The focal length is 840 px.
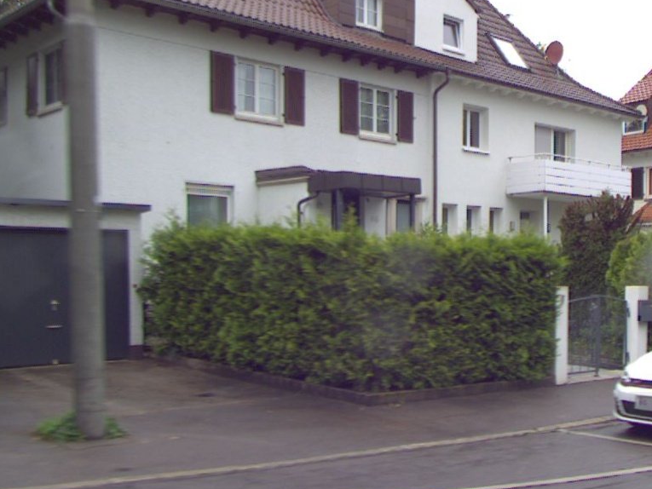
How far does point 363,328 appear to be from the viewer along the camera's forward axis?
36.4ft

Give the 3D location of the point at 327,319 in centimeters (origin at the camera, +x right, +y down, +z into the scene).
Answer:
(4, 103, 1190)

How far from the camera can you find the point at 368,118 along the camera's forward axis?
2206cm

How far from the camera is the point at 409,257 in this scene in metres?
11.6

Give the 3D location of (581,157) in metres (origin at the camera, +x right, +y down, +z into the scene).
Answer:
(8.57, -2.81, 27.50)

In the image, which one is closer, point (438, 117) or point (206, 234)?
point (206, 234)

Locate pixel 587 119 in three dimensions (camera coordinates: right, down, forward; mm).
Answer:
(8834, -4058, 27758)

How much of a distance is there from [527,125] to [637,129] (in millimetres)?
11911

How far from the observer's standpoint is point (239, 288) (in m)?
13.2

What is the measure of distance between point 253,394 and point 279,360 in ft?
4.75

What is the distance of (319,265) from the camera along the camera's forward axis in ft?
39.3

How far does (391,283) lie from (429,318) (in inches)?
31.5

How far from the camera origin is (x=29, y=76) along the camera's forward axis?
63.9 ft

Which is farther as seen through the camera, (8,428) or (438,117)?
(438,117)

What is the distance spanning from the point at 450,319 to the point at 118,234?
658 cm

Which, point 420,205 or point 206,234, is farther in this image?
point 420,205

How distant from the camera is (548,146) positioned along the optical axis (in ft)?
78.8

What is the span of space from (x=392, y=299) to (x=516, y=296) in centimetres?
233

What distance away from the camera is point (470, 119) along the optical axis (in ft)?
81.5

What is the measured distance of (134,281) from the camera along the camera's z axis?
606 inches

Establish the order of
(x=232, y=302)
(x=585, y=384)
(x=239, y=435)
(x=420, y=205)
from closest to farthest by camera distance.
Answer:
(x=239, y=435) < (x=585, y=384) < (x=232, y=302) < (x=420, y=205)

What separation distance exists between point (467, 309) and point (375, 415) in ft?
8.75

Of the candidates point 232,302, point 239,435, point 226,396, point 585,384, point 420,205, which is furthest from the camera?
point 420,205
